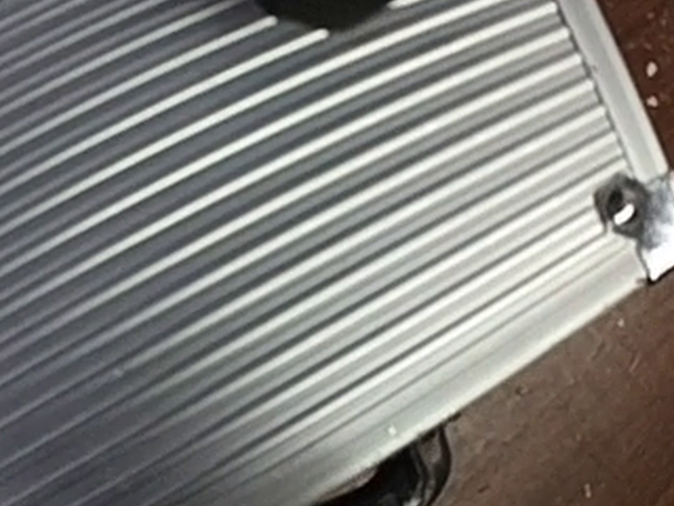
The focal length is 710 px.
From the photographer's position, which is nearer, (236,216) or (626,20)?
(236,216)

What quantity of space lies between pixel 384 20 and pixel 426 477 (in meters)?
0.111

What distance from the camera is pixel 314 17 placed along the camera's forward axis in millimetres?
80

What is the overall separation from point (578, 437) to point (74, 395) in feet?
0.448

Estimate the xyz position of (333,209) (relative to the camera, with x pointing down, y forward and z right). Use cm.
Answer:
(-0.6, 10.1, 0.0)

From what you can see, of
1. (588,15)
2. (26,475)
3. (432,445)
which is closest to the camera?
(26,475)

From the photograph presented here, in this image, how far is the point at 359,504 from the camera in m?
0.162

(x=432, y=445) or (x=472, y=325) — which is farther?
(x=432, y=445)

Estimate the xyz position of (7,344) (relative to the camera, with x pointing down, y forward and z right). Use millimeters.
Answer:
(12, 89, -45)

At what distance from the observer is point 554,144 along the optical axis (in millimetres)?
109

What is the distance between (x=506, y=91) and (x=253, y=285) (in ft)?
0.161

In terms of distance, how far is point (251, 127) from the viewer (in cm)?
9.8

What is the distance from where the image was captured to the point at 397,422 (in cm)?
10.2

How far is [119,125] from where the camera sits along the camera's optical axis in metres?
0.093

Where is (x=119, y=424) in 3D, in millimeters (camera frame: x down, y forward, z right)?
(23, 93, -30)

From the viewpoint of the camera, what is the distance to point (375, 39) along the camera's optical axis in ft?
0.336

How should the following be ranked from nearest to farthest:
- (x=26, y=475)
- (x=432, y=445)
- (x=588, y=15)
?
(x=26, y=475)
(x=588, y=15)
(x=432, y=445)

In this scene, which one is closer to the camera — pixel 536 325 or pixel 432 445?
pixel 536 325

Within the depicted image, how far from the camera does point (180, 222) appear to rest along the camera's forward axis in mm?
95

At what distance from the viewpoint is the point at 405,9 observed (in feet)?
0.340

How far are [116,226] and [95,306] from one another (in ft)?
0.036

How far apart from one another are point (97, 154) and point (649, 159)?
0.089 meters

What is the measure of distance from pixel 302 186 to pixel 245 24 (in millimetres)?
25
